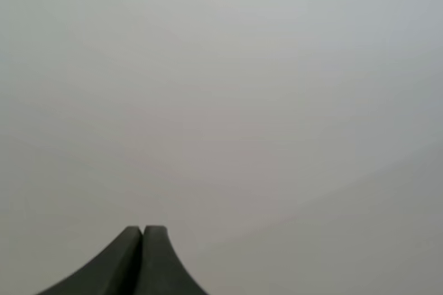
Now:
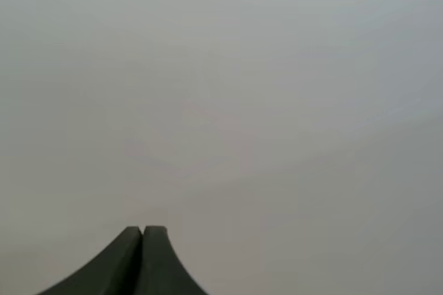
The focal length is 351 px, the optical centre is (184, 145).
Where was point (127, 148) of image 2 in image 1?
[90, 237]
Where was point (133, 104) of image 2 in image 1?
[92, 195]
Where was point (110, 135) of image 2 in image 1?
[73, 226]
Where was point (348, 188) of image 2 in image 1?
[302, 252]
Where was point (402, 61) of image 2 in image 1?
[329, 134]
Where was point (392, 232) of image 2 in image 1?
[349, 289]
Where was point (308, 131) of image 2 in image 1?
[256, 203]
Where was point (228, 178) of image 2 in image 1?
[189, 255]
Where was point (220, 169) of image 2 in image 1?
[181, 247]
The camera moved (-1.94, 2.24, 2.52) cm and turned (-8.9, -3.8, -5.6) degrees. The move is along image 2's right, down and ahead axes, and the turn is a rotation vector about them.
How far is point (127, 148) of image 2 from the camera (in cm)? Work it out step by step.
Same point in image 1: (90, 237)
Lens distortion: small
Corrected for the turn = (90, 237) rotated by (8.9, 3.8, 5.6) degrees = (111, 172)
Shift in y = 172 − 148 = 24 px
Pixels from centre = 172 − 145 = 27 px
Depth = (focal length × move down − pixels from centre × move ahead) / shift = (351 × 2.24 − 27 × 2.52) / 24 = (786.24 − 68.04) / 24 = 718.2 / 24 = 29.9 cm
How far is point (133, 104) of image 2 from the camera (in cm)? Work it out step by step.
Same point in image 1: (92, 195)
Lens distortion: small
Corrected for the turn = (92, 195) rotated by (8.9, 3.8, 5.6) degrees = (115, 132)
Shift in y = 132 − 104 = 28 px
Pixels from centre = 132 − 145 = -13 px
Depth = (focal length × move down − pixels from centre × move ahead) / shift = (351 × 2.24 − (-13) × 2.52) / 28 = (786.24 − (-32.76)) / 28 = 819 / 28 = 29.2 cm
